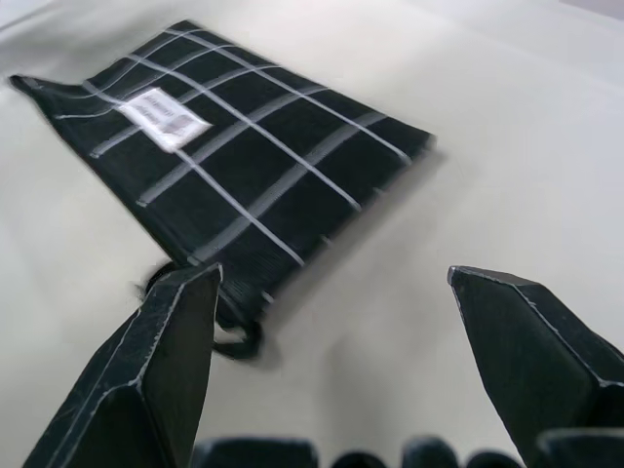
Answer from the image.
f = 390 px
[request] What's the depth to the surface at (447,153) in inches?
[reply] 7.5 inches
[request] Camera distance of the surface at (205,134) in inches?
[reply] 7.9 inches
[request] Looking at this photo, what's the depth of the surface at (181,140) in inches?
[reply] 7.9 inches
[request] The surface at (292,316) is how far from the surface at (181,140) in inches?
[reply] 4.3 inches
